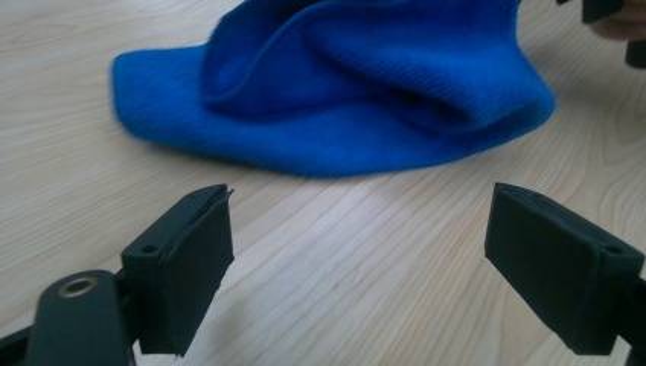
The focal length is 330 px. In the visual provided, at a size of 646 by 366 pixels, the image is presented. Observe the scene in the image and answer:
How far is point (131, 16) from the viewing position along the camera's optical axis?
21.4cm

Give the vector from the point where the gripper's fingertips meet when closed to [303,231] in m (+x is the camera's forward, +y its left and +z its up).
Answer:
(0.032, 0.018, -0.014)

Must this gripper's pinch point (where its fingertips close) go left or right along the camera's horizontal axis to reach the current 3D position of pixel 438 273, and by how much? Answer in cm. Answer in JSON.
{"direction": "right", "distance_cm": 4.0}

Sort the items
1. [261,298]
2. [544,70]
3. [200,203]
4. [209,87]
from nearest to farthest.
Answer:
[200,203], [261,298], [209,87], [544,70]

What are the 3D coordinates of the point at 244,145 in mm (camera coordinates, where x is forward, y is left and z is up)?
(147, 35, 17)

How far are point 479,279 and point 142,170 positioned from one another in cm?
15.9

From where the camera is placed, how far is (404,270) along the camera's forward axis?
14.2 cm

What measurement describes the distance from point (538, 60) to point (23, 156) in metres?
0.334

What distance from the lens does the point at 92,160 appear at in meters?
0.149

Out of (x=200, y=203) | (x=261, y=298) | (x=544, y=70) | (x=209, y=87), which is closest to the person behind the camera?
(x=200, y=203)

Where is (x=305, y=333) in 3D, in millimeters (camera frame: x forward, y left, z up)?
(122, 7, -55)

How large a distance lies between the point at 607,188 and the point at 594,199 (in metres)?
0.015

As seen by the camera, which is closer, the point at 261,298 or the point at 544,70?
the point at 261,298

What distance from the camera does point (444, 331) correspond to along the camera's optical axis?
0.425ft

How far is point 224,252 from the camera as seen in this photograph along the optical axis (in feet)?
0.300

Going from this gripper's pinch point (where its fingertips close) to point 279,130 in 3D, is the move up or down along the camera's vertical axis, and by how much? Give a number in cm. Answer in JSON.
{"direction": "up", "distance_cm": 3.2}

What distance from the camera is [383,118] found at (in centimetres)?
17.9

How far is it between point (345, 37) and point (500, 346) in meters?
0.146

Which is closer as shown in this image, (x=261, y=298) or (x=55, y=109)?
(x=261, y=298)

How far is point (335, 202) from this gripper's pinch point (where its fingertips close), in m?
0.043

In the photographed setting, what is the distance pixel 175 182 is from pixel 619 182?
0.245 metres

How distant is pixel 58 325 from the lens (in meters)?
0.050

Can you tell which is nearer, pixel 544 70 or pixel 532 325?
pixel 532 325

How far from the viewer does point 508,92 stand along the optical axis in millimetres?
149

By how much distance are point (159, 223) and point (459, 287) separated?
122 mm

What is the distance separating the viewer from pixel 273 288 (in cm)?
12.9

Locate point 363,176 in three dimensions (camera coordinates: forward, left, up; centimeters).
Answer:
(16.8, -2.0, 0.4)
